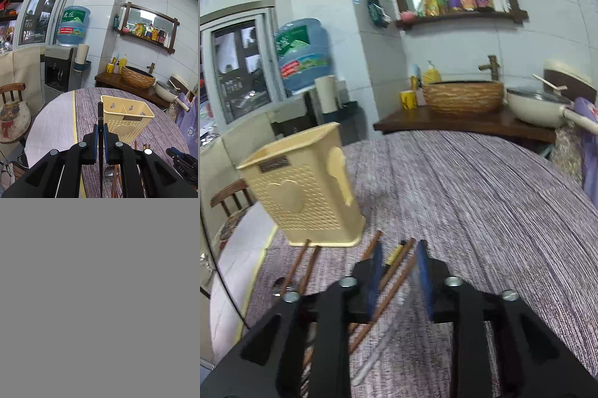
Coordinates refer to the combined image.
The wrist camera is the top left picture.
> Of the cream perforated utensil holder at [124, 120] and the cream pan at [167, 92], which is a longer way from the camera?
the cream pan
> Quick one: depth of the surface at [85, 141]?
about 8 centimeters
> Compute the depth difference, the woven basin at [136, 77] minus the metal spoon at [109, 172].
about 58 centimeters
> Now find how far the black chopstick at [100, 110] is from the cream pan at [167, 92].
about 83 centimeters
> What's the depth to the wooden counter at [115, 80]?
about 87 centimeters
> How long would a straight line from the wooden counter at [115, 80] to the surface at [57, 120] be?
about 68 centimeters
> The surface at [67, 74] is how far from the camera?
about 74 centimeters
